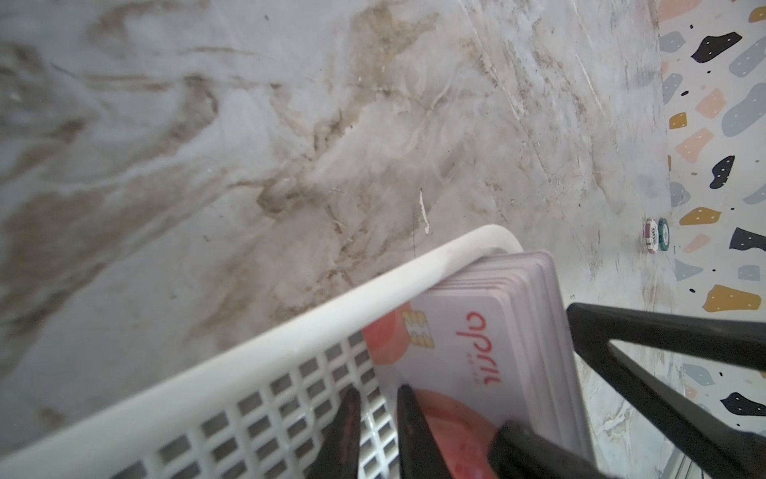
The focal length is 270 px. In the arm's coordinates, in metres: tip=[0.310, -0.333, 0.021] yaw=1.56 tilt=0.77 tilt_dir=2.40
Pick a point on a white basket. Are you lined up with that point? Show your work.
White basket: at (261, 428)
Spot straight below the gripper: (360, 396)
Gap right in the picture ≈ -0.036 m
Gap up in the picture ≈ 0.000 m
Picture right, in the arm's axes = (cos(yaw), sin(yaw)) = (cos(1.56), sin(1.56)) = (0.011, 1.000)
Picture up, in the arm's axes = (-sin(yaw), cos(yaw)) = (-1.000, 0.011)
Move = gap right * picture right + gap up * picture up = -0.036 * (0.011, 1.000) + 0.000 * (-1.000, 0.011) = (0.000, -0.036) m
Goal = tip + move = (0.310, -0.333) + (0.000, -0.036) = (0.310, -0.369) m
Distance to move = sqrt(0.000^2 + (-0.036)^2) = 0.036 m
Lined up (within 0.02 m)? 0.036 >= 0.02, so no
